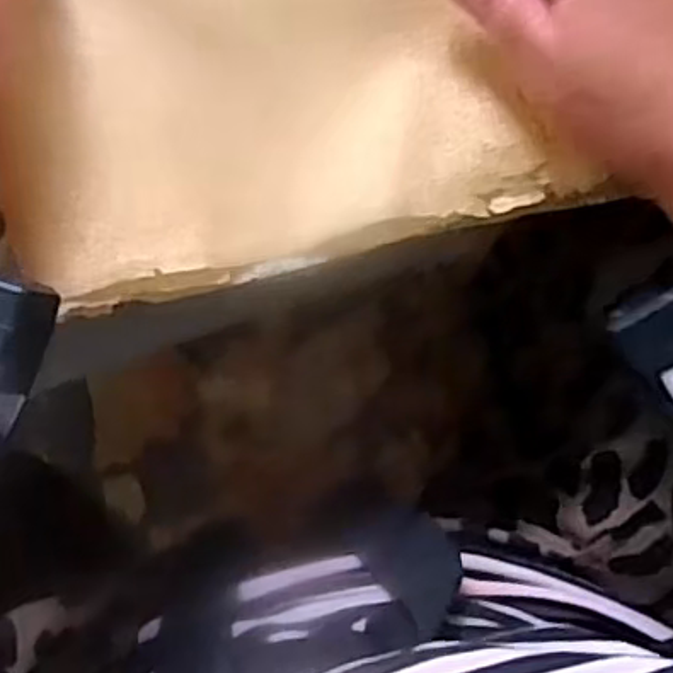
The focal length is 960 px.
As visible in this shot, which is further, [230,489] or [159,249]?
[230,489]

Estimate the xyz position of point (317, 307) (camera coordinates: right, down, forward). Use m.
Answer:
(-0.017, -0.026, 0.849)

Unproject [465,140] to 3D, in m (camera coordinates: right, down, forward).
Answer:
(0.048, -0.073, 0.356)

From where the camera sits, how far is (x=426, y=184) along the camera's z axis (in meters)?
0.355

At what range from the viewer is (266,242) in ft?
1.168

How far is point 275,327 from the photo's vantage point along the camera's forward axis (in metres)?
0.857

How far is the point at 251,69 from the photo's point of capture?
0.367m

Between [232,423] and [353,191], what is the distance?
531mm

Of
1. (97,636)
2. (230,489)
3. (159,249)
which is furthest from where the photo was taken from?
(230,489)

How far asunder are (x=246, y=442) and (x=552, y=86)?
588mm

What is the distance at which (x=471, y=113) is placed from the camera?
1.173 ft

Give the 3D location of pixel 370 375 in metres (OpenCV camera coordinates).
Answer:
(0.030, 0.034, 0.863)

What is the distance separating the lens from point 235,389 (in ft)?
2.824

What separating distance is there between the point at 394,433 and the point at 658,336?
1.814 feet

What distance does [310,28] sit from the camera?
370 millimetres

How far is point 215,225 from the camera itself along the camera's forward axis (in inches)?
13.89

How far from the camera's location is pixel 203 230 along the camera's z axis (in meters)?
0.350

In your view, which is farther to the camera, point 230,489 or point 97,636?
point 230,489

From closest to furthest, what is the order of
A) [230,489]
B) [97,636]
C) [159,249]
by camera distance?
[159,249]
[97,636]
[230,489]

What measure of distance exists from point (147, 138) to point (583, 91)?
156mm

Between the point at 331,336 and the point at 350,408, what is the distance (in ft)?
0.220
